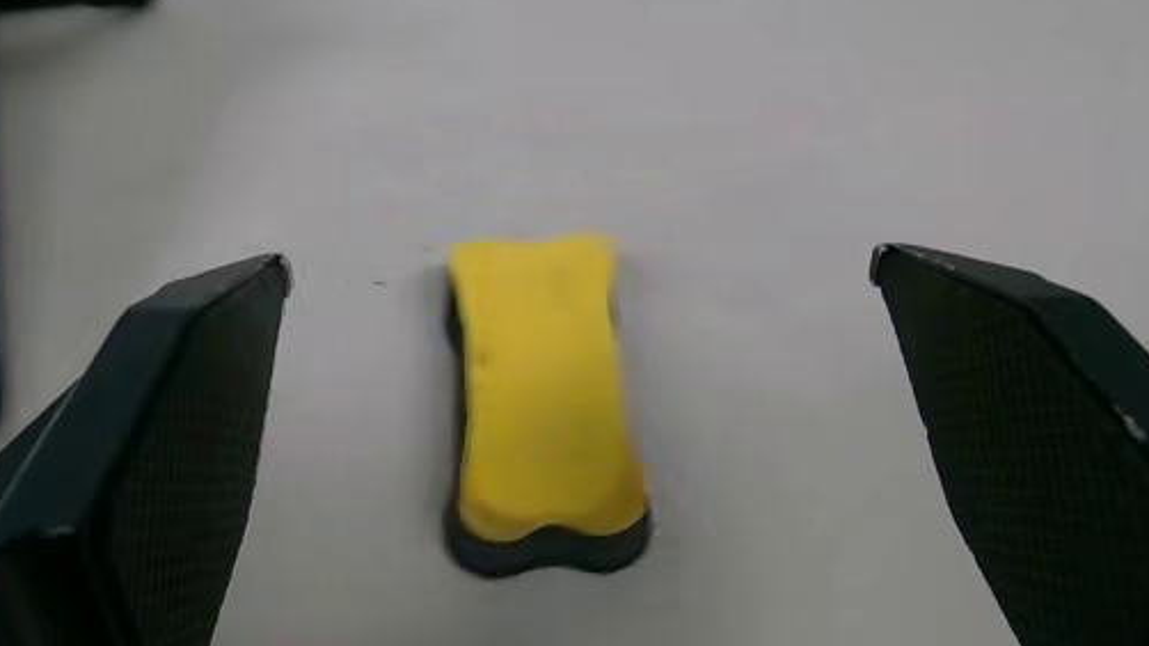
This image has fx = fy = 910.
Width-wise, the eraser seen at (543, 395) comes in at 3.3 cm.
